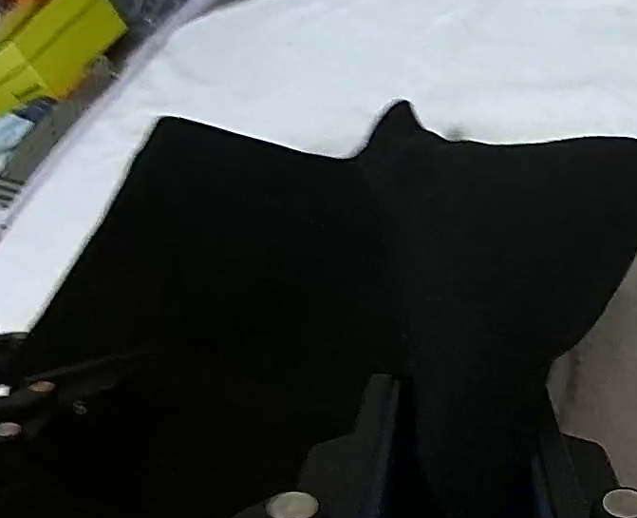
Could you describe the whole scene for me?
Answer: A large black cloth covers much of the view, lying over a white, fabric-like surface. Dark gripper parts with round, light-coloured fasteners show along the bottom and left edges. In the top left corner there is a bright yellow-green box-like object among some other clutter.
please estimate depth for the yellow-green box at 54,9
Report lengths in mm.
Answer: ~619 mm
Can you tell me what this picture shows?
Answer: It shows a close view of a large piece of black cloth on a white surface, with dark gripper parts along the bottom edge.
Which has the lower depth value, the surface at 78,363 or the surface at 178,195?
Answer: the surface at 78,363
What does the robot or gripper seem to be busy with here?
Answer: It seems to be handling a piece of black fabric, perhaps to fold or spread it out.
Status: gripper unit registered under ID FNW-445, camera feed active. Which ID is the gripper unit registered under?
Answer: The gripper unit is registered under ID FNW-445.
